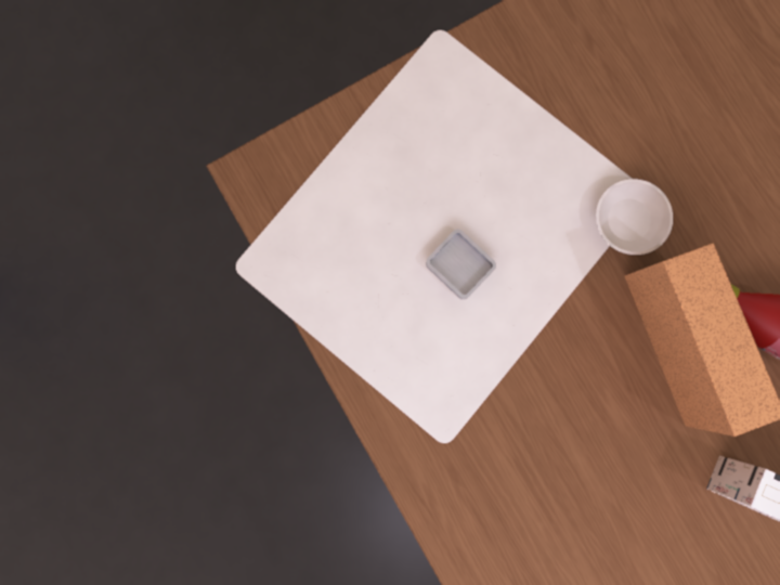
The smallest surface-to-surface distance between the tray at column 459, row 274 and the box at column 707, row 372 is 16.4cm.
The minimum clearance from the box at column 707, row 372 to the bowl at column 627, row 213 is 1.7cm.
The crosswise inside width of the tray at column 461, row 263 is 5.3cm.
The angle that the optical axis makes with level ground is 84 degrees.
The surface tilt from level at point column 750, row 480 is 90 degrees.
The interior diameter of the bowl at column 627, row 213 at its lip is 8.8cm.
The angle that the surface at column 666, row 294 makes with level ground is 90 degrees.
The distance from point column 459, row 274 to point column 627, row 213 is 22.6cm.
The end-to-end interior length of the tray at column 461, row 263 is 6.2cm.
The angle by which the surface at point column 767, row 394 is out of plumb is 90 degrees.
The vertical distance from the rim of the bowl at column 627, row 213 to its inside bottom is 1.9cm.
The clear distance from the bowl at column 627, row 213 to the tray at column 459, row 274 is 13.3cm.
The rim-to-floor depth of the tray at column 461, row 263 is 1.4cm.
